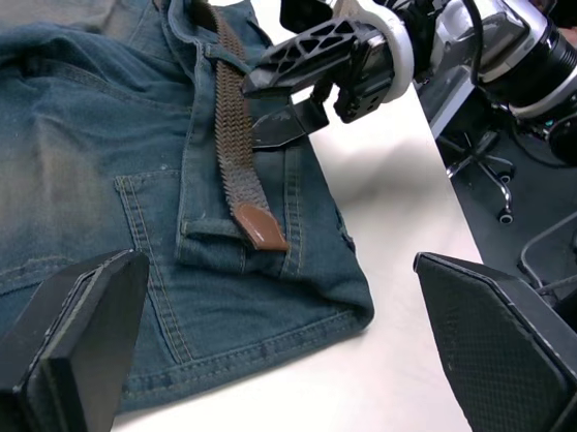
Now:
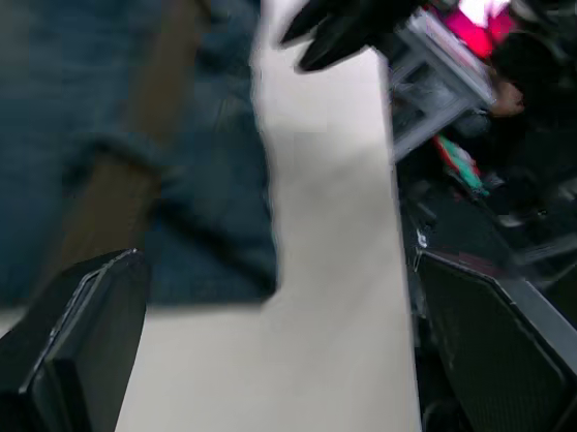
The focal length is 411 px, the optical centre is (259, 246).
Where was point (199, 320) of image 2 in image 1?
[311, 363]
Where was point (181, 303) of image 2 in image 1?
[291, 352]
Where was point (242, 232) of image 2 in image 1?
[327, 270]
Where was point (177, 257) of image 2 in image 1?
[276, 312]
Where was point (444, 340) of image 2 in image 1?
on the gripper
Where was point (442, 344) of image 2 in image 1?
on the gripper
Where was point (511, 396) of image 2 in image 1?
on the gripper
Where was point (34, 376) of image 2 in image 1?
on the gripper
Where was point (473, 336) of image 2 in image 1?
on the gripper
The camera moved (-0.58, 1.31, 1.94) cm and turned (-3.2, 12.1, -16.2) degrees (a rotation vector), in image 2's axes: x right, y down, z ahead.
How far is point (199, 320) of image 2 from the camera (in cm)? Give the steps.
Same point in image 1: (311, 363)
Lens distortion: small
Corrected for the turn = (311, 363) rotated by (3.2, -12.1, 16.2) degrees = (194, 337)
Shift in y = 337 - 320 = 17 px
Pixels from centre = 337 - 246 = 91 px
Depth = (focal length * move down - pixels from centre * move ahead) / shift = (411 * 1.31 - 91 * 1.94) / 17 = (538.41 - 176.54) / 17 = 361.87 / 17 = 21.3 cm
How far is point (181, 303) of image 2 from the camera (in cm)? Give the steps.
Same point in image 1: (291, 352)
Lens distortion: small
Corrected for the turn = (291, 352) rotated by (3.2, -12.1, 16.2) degrees = (177, 322)
Shift in y = 322 - 303 = 19 px
Pixels from centre = 322 - 246 = 76 px
Depth = (focal length * move down - pixels from centre * move ahead) / shift = (411 * 1.31 - 76 * 1.94) / 19 = (538.41 - 147.44) / 19 = 390.97 / 19 = 20.6 cm
